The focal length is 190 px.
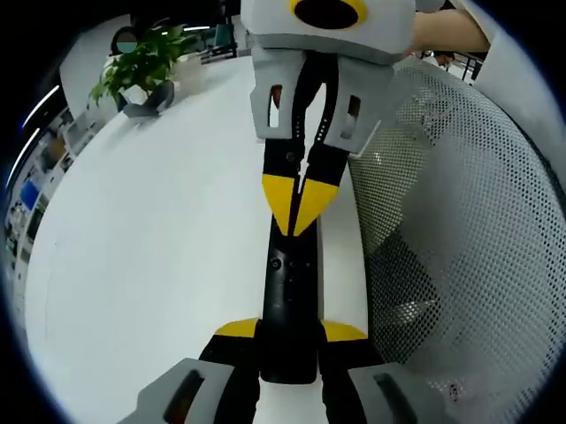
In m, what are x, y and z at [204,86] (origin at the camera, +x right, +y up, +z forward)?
(-0.302, 0.488, 0.453)

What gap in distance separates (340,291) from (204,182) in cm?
19.1

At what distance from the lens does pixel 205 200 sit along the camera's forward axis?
190mm

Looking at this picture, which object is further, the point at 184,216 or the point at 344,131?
the point at 184,216

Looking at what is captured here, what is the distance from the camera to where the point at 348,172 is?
0.211 meters

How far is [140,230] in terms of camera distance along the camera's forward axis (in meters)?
0.170

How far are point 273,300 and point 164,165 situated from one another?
0.255m

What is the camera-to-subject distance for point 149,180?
0.212m

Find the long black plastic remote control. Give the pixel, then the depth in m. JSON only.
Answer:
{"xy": [289, 305], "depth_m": 0.130}

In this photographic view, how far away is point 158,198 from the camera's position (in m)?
0.194

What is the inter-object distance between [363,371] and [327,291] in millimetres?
92

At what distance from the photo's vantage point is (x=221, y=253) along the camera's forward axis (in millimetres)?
160

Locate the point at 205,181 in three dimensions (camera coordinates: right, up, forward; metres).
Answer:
(-0.105, 0.056, 0.204)

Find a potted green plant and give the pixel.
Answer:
(141, 71)

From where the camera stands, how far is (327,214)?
0.181 m

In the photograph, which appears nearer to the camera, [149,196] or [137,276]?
[137,276]

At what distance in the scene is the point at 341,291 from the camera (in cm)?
14.4

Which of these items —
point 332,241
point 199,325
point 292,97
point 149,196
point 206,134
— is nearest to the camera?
point 292,97

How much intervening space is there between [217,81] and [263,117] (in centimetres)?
62.8
